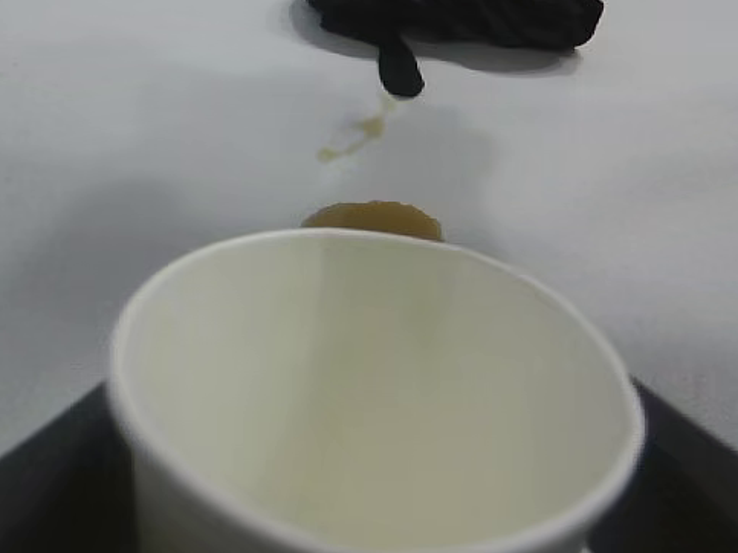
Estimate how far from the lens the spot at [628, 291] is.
24.4 cm
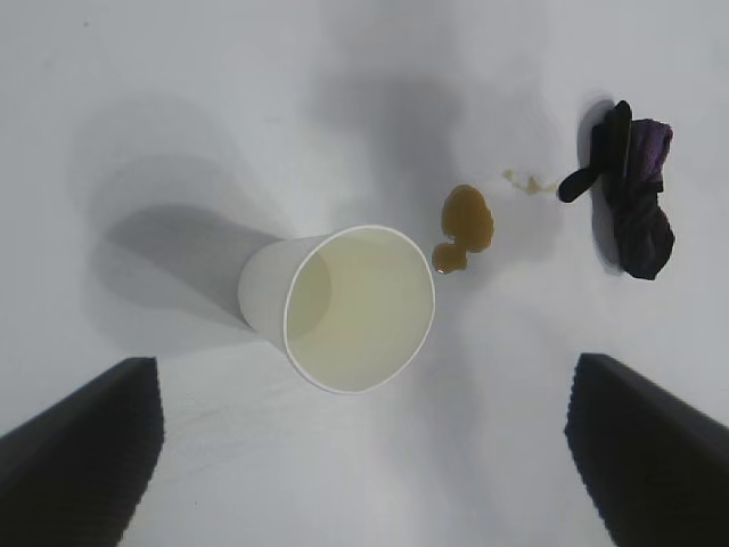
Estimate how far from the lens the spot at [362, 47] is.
32.4 cm
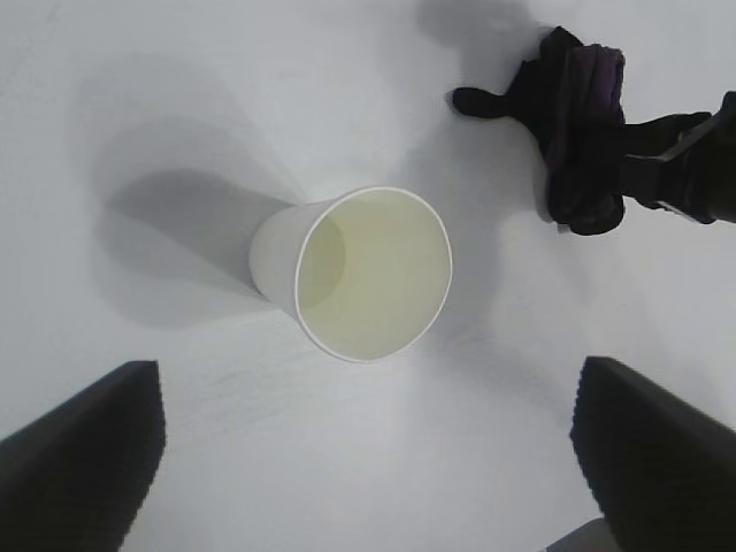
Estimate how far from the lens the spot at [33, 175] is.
23.4 cm
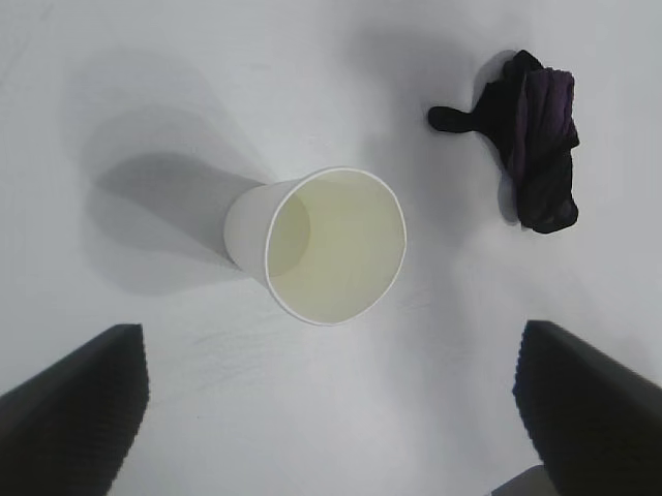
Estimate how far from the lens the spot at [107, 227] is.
25.2 cm
